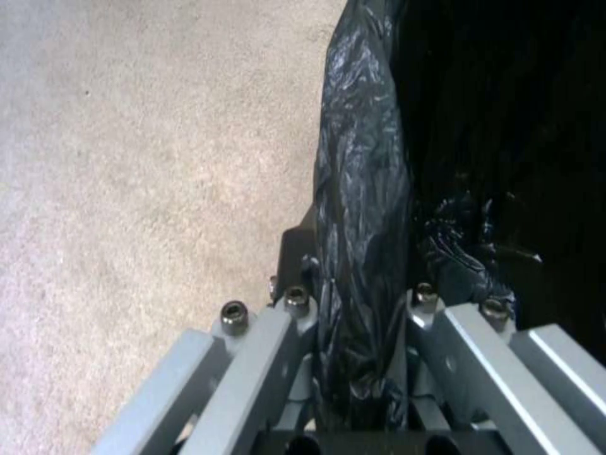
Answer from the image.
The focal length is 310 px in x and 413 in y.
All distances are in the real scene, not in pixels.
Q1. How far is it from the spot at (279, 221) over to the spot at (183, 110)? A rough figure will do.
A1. Approximately 17 centimeters

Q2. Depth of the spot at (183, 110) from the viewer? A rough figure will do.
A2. Approximately 39 centimeters

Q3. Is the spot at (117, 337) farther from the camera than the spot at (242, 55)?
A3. No

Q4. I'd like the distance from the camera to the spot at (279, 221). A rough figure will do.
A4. Approximately 34 centimeters

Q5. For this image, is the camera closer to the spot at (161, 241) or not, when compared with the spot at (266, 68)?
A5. Yes

